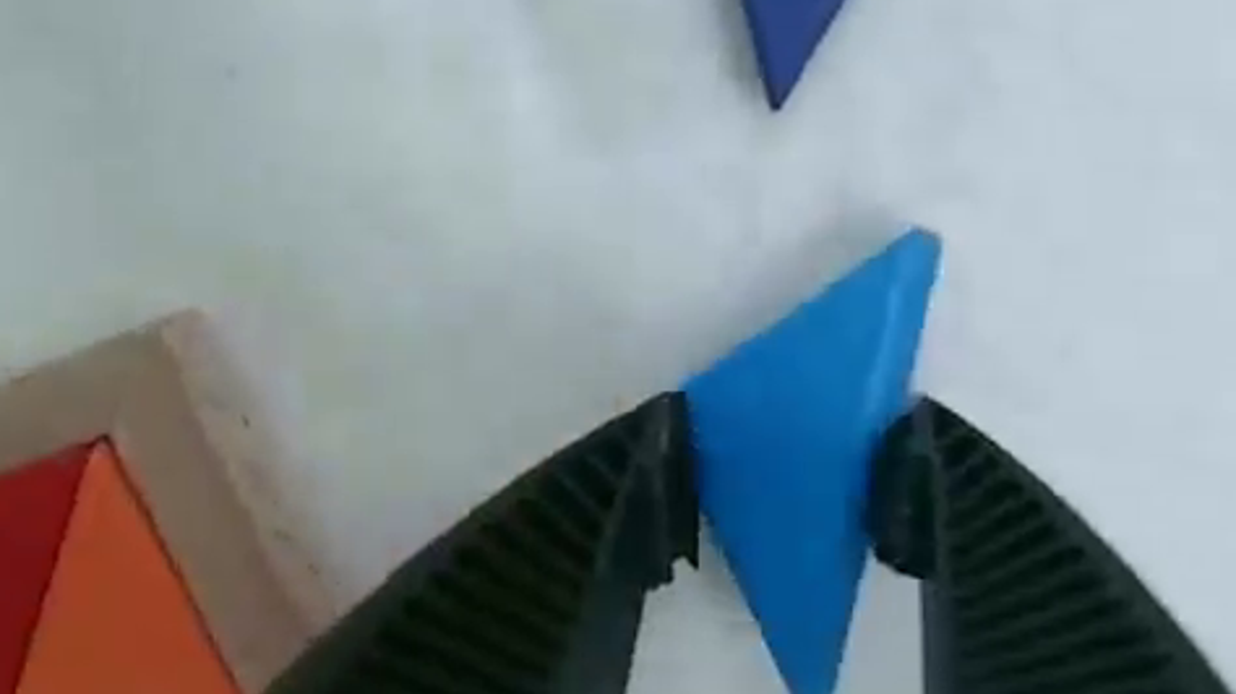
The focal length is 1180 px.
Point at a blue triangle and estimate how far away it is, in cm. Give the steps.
Pixel: (794, 413)
Opposite edges: (692, 425), (866, 470)
Apparent span = √((866 - 692)² + (470 - 425)²) = 180 px
True span ≈ 1.9 cm
Depth = focal length × true span / apparent span = 1180 × 1.9 / 180 = 12.5 cm
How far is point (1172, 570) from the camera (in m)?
0.13
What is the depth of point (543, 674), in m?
0.09
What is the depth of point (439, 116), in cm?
12.7
